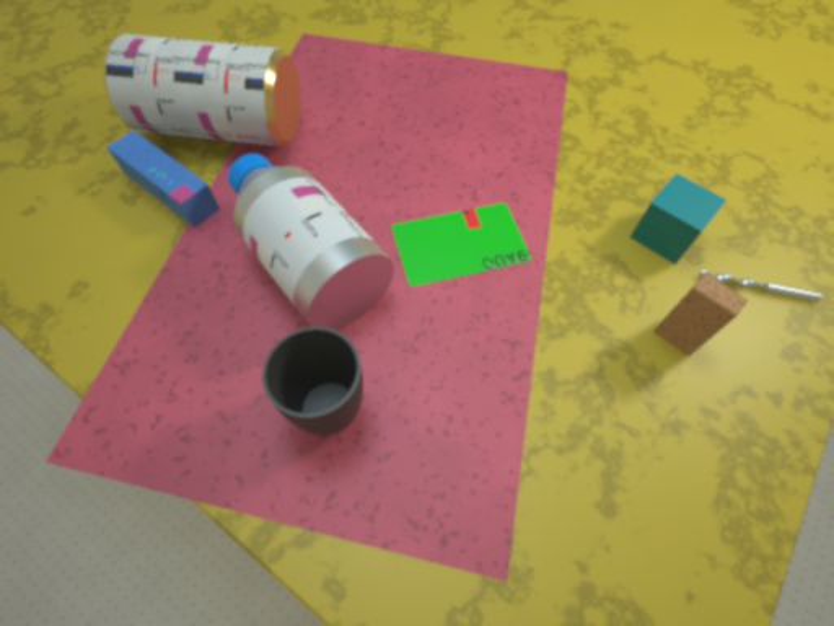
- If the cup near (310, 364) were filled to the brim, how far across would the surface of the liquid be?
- 1.7 inches
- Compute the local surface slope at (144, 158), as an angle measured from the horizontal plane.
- 0 deg
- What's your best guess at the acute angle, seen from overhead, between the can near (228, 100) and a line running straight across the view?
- 8 deg
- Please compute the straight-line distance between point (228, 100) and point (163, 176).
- 2.7 inches
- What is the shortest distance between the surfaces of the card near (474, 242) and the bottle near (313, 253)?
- 0.8 inches
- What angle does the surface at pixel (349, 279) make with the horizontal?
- 90 deg
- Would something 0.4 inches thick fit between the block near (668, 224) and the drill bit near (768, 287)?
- yes
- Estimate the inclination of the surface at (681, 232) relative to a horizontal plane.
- 89 deg
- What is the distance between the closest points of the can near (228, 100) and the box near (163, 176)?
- 0.3 inches
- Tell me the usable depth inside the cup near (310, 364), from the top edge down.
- 2.1 inches
